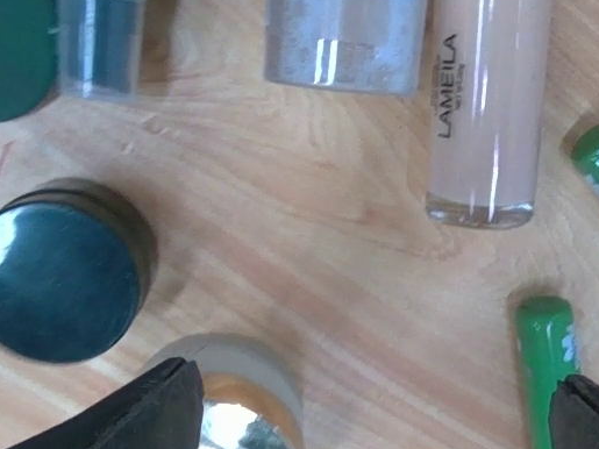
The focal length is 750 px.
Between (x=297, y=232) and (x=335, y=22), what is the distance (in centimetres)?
7.3

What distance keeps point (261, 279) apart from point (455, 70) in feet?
0.285

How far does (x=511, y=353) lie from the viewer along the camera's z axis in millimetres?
243

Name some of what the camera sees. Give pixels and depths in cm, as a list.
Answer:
- beige tube [490, 76]: 19.5 cm
- black jar [61, 273]: 20.0 cm

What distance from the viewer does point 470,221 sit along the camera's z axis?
20.5 centimetres

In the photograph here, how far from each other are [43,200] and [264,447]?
0.280 ft

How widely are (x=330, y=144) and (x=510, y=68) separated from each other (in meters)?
0.058

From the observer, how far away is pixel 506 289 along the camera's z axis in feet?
0.781

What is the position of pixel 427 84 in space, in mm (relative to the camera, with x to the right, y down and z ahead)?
(38, -41, 223)

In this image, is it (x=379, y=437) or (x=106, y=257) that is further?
(x=379, y=437)

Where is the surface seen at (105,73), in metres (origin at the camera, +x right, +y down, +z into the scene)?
(-0.047, -0.037, 0.196)

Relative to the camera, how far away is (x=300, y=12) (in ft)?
0.598

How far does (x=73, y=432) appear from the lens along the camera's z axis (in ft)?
0.357

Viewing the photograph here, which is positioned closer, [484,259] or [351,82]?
[351,82]

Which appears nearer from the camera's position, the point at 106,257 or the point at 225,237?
the point at 106,257

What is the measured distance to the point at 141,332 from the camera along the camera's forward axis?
0.783 feet

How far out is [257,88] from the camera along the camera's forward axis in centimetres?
22.3

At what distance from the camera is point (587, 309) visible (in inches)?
9.47
